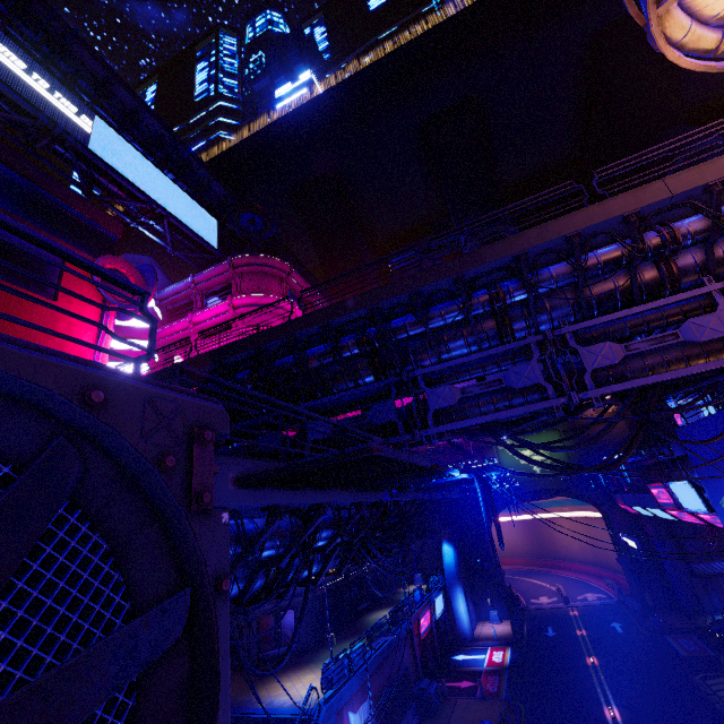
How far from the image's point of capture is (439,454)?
129 ft

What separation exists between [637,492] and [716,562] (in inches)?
459

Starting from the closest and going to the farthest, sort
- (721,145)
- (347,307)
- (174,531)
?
1. (174,531)
2. (347,307)
3. (721,145)

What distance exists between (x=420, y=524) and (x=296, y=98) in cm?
8385

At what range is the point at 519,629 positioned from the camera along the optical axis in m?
34.8

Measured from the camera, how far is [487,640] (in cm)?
3328

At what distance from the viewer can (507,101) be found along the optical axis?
186ft

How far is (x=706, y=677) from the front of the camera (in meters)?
22.3

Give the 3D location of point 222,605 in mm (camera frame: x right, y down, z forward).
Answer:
(-1053, 1837, 2729)

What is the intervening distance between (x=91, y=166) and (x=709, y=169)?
37.1 m

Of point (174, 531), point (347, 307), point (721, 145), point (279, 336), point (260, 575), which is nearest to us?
point (174, 531)

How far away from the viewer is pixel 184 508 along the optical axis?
2676 millimetres

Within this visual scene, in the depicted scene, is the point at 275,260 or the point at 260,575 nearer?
the point at 260,575

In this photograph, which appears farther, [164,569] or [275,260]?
[275,260]

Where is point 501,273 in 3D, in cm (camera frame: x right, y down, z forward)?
(473, -301, 1226)

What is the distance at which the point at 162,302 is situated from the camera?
125 ft

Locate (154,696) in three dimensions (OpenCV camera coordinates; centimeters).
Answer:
(-145, 233, 252)

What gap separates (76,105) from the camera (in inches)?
1063

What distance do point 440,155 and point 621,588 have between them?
213 feet

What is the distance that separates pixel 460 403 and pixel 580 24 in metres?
64.9

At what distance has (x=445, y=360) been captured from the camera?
1384 centimetres

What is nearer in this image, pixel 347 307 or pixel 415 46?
pixel 347 307

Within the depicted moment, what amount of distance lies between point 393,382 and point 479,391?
310cm
